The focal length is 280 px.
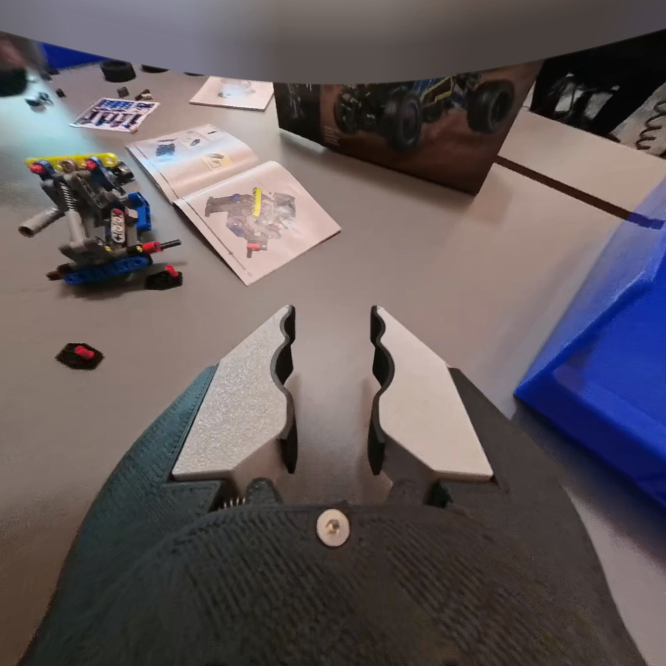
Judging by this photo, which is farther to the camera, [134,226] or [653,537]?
[134,226]

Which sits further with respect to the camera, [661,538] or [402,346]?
[661,538]

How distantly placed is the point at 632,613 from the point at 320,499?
0.496 feet

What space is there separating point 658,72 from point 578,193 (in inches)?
67.38

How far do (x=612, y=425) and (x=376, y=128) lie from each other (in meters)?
0.32

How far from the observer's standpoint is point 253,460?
0.07 metres

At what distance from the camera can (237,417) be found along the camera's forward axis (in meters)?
0.07

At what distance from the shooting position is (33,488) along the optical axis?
0.14 m

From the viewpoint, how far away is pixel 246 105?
0.39 m

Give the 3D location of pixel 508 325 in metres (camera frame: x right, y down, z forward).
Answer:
(0.133, -0.006, 0.212)

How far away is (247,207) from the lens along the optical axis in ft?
0.83

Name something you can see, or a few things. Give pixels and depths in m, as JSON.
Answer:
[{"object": "blue bin", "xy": [612, 378], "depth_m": 0.192}, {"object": "toy box", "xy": [414, 133], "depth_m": 0.280}, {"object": "open booklet", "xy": [230, 194], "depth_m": 0.256}, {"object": "grey table", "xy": [414, 252], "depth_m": 0.250}, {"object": "brick model", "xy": [97, 223], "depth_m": 0.206}]

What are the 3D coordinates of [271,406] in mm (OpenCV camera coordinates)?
(-17, 20, 78)

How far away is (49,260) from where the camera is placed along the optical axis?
22.7 centimetres

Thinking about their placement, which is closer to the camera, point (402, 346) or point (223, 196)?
point (402, 346)

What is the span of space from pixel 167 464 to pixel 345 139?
360 millimetres

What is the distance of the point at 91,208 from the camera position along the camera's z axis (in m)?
0.20

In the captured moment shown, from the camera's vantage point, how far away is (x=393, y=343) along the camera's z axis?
104 millimetres
